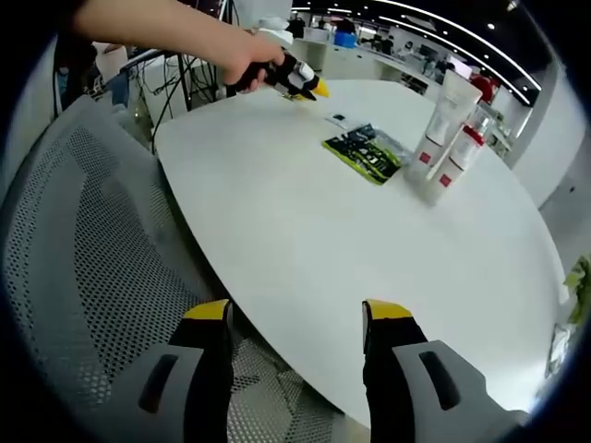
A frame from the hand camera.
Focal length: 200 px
> Give me the range from the camera to the surface at [424, 233].
About 213mm.
> Give me the depth of the surface at [196, 89].
About 1940mm.
> I want to know how far the surface at [381, 95] is from the camera.
Around 529mm.
> Could you estimate how much farther the surface at [408, 179] is from the camera than the surface at [460, 160]?
The surface at [408, 179] sits 90mm further back.
